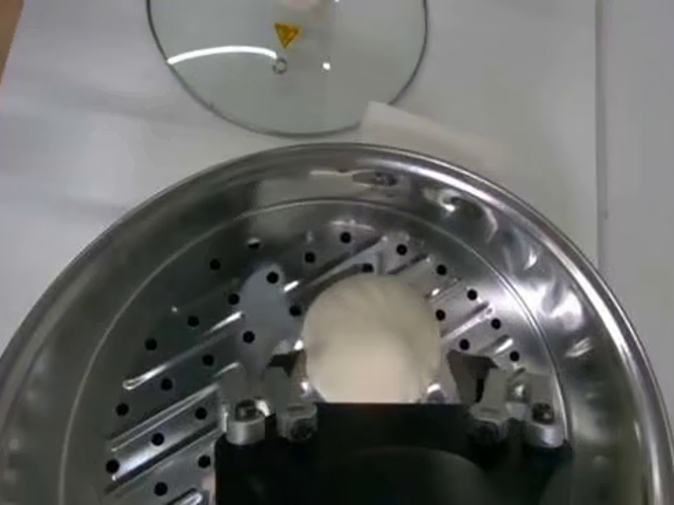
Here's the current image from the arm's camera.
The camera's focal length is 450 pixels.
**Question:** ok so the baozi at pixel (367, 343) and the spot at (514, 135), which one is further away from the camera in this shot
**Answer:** The spot at (514, 135).

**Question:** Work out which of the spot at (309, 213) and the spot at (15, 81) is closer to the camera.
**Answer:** The spot at (309, 213).

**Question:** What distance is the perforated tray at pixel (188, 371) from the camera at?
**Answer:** About 251 mm.

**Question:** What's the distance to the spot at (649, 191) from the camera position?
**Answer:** About 485 mm.

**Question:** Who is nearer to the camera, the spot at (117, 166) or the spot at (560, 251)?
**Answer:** The spot at (560, 251).

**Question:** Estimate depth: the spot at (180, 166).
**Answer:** About 425 mm.

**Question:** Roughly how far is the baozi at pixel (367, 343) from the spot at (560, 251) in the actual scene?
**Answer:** About 108 mm.

